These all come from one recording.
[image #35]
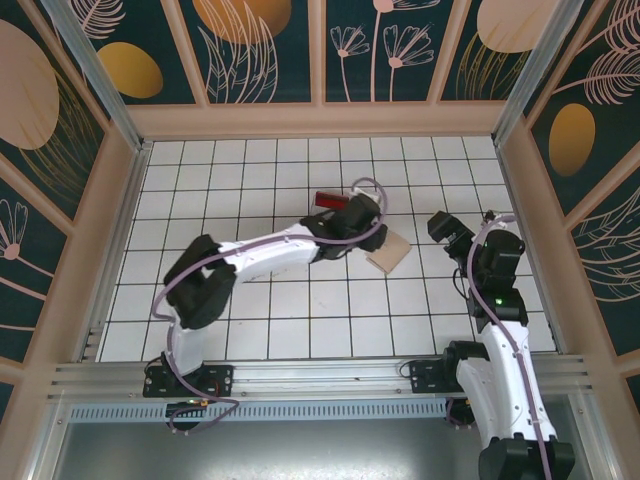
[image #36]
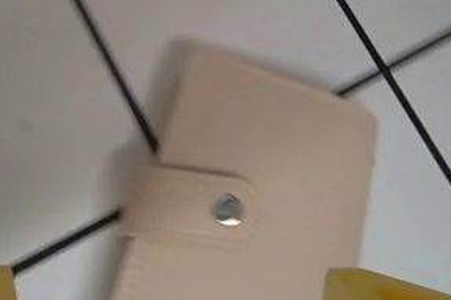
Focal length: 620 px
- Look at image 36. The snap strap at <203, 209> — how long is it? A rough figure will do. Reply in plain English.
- Tip to tip, the snap strap at <203, 209> measures about 0.04m.
